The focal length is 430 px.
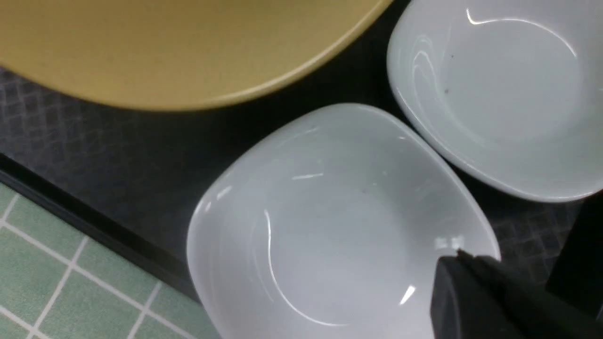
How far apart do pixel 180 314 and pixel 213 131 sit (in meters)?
0.099

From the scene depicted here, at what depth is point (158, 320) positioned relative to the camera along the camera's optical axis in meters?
0.222

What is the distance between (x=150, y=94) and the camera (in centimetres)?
15.1

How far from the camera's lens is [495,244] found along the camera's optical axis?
0.192 metres

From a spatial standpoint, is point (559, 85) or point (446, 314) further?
point (559, 85)

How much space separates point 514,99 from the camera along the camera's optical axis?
22.3 cm

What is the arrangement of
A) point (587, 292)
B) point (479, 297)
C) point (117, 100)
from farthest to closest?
point (587, 292)
point (117, 100)
point (479, 297)

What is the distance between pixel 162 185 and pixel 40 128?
0.268 feet

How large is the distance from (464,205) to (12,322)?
0.787 feet

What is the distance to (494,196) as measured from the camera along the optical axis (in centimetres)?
22.0

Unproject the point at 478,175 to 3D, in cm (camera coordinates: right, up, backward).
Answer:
(7.6, 0.1, -19.4)

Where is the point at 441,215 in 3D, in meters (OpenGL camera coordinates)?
(0.061, -0.018, -0.200)

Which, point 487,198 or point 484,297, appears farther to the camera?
point 487,198

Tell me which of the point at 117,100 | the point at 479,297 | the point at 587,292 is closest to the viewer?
the point at 479,297

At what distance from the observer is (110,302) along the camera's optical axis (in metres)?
0.225

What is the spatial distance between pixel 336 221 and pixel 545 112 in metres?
0.120

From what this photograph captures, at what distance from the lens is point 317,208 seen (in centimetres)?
21.8

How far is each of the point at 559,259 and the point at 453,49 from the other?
0.390 feet

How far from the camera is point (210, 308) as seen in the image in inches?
7.49

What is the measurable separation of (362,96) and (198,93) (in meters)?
0.109

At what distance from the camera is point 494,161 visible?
0.671 ft

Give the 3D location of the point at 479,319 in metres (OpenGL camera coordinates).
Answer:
(0.033, -0.028, -0.084)
